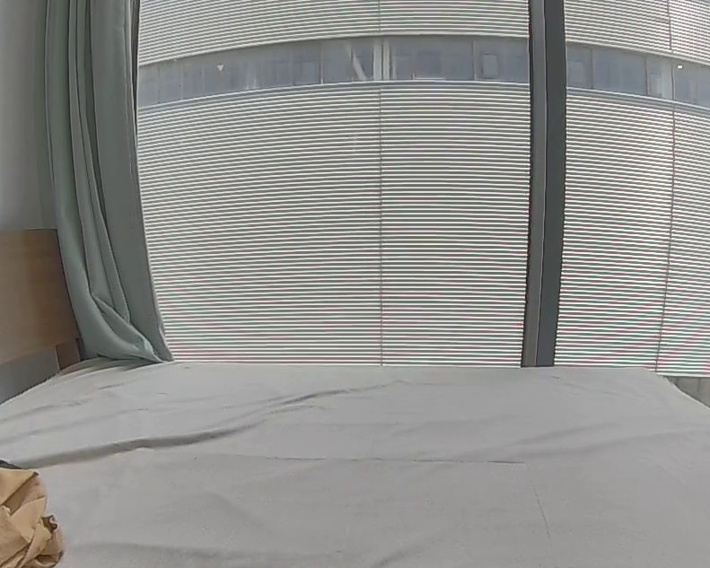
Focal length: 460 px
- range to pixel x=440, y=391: 1.14 m.
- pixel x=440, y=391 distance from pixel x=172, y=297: 0.98 m.
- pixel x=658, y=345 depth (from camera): 1.35 m.
